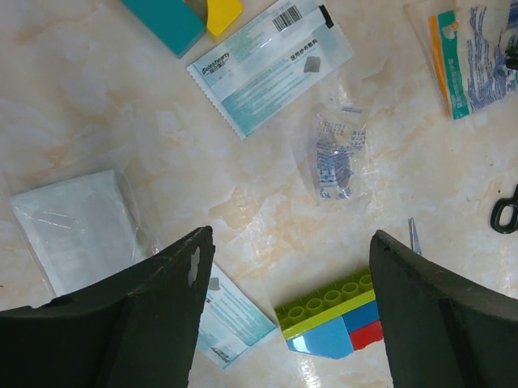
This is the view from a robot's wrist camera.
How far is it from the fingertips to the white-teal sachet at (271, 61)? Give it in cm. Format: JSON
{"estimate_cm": 14.4}
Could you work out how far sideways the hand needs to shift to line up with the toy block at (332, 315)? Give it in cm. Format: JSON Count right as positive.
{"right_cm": 3.4}
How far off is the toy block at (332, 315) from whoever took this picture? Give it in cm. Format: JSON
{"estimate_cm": 27.0}
